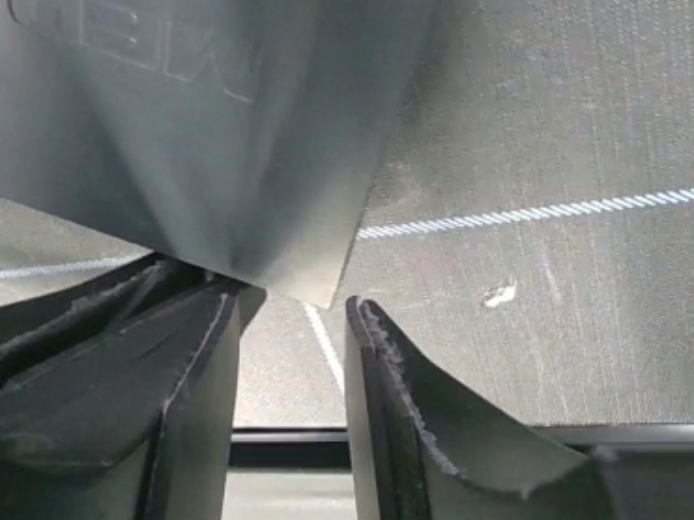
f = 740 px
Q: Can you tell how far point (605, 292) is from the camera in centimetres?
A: About 16.7 centimeters
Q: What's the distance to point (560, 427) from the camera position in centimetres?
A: About 19.9 centimeters
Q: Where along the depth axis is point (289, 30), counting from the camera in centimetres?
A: About 11.6 centimeters
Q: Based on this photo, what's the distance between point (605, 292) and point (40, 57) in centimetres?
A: About 12.8 centimeters
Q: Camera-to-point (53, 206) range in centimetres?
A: About 15.2 centimeters
